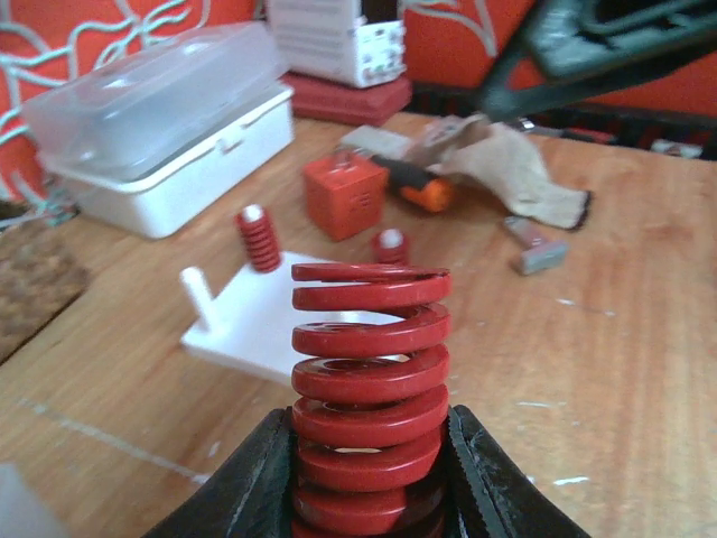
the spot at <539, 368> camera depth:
31 centimetres
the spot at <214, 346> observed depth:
33 centimetres
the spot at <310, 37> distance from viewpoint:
62 centimetres
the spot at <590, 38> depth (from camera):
11 centimetres
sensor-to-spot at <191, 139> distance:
44 centimetres
